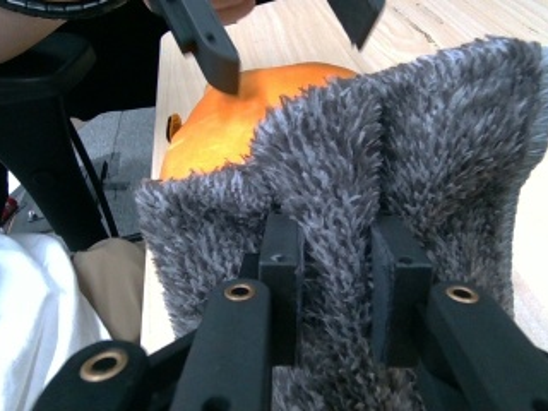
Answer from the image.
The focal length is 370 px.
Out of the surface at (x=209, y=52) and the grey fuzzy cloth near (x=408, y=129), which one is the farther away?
the surface at (x=209, y=52)
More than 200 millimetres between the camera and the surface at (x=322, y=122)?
no
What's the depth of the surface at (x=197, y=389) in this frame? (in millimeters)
48 millimetres
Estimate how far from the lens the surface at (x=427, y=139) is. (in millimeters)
85 millimetres
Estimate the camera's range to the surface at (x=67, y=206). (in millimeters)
478 millimetres
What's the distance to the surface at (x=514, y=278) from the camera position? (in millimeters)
177 millimetres
